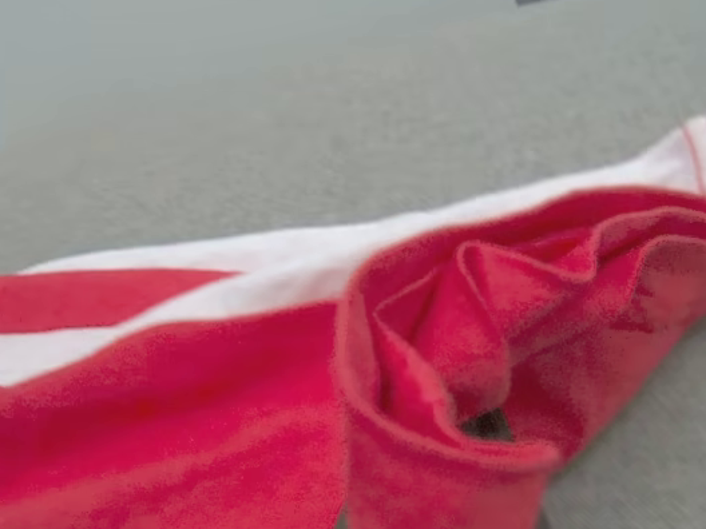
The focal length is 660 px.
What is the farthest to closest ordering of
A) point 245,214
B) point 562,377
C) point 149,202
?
point 149,202 > point 245,214 > point 562,377

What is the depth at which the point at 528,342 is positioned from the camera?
113 mm

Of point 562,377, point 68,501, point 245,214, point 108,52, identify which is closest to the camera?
point 562,377

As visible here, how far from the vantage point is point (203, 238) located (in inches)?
9.42

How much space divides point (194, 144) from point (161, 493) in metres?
0.213

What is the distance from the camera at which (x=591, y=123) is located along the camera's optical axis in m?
0.208

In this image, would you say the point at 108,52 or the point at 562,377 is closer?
the point at 562,377

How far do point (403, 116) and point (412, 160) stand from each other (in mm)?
37

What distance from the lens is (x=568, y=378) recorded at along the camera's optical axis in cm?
11.6

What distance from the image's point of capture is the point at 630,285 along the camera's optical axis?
4.55 inches

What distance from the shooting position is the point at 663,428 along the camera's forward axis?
117 mm

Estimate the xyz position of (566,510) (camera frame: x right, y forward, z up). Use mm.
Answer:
(38, 112, -45)

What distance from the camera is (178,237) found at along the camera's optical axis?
0.247 m

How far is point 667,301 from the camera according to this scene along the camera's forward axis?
12.0cm

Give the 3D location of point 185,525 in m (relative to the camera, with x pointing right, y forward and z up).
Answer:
(-0.033, 0.127, -0.051)

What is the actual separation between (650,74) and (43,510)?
21.7 cm

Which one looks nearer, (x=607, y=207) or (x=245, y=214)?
(x=607, y=207)

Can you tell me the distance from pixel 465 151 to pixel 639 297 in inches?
4.47

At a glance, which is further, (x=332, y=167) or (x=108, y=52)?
(x=108, y=52)

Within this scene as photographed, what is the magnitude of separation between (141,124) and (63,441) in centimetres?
26.2

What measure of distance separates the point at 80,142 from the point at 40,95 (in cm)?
45.4

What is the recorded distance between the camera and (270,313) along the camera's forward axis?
0.476 feet

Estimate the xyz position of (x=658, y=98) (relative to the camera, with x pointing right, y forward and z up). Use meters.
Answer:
(0.097, 0.205, 0.053)
